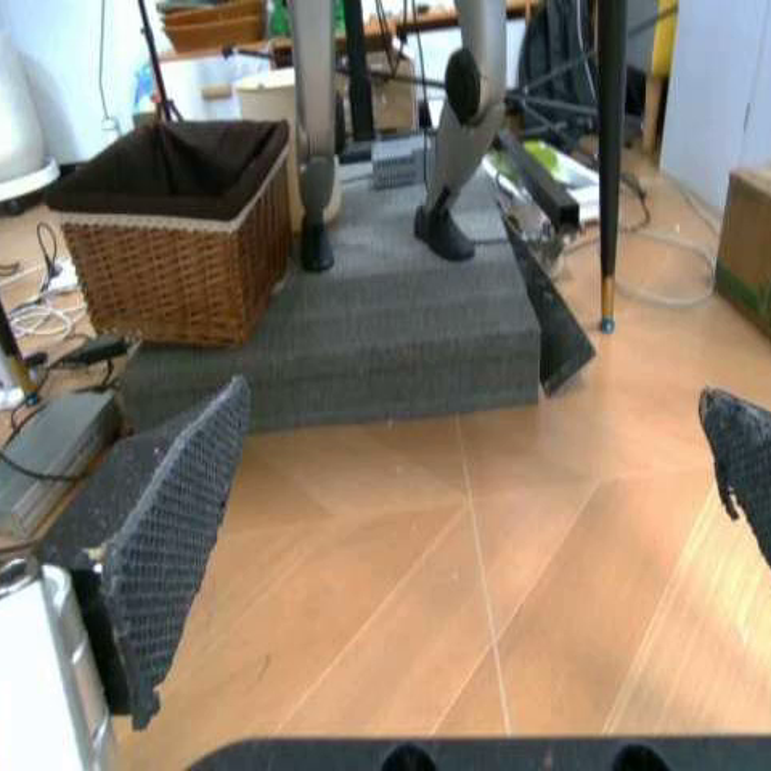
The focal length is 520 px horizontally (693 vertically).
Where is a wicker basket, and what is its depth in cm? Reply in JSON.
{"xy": [163, 280], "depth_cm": 92.8}
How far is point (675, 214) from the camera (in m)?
1.547
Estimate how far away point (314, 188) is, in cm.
103.2
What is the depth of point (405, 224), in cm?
133.7
